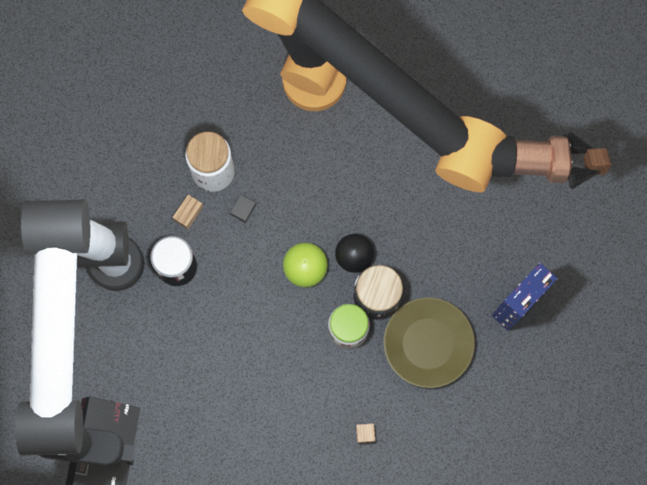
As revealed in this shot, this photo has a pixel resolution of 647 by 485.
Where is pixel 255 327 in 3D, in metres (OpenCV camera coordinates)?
(-0.124, 0.156, 2.577)

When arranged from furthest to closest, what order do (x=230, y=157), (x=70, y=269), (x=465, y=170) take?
(x=230, y=157) > (x=465, y=170) > (x=70, y=269)

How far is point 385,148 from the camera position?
264.3 centimetres

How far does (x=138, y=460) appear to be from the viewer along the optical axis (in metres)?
2.530

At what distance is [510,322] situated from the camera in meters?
2.503

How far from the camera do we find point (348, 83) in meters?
2.667

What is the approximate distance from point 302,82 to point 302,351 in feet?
1.603

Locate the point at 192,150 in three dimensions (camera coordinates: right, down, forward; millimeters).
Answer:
(-232, -162, 2488)

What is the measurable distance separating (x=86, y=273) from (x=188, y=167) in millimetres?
273

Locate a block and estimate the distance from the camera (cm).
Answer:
(188, 212), 258.6 cm

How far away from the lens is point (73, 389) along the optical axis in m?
2.554

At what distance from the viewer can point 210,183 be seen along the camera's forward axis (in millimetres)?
2558

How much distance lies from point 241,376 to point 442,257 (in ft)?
1.413

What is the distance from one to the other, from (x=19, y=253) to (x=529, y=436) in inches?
39.04

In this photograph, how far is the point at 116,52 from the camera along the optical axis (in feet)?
8.780

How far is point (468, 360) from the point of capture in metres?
2.543

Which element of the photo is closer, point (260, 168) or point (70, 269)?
point (70, 269)
